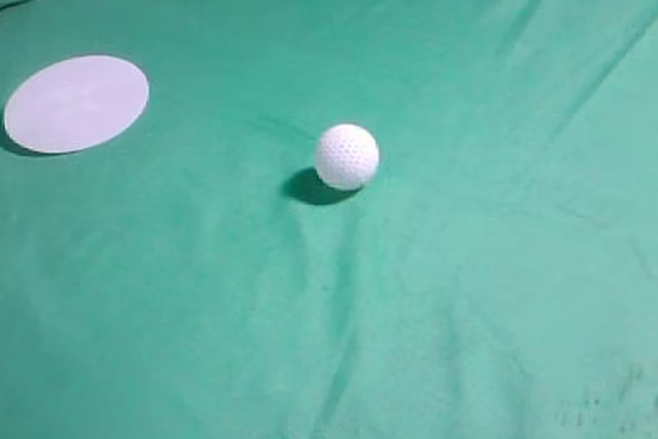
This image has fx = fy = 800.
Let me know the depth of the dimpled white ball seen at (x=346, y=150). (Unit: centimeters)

I'd estimate 47.8 cm.

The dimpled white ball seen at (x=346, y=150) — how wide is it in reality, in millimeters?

Around 39 mm across.

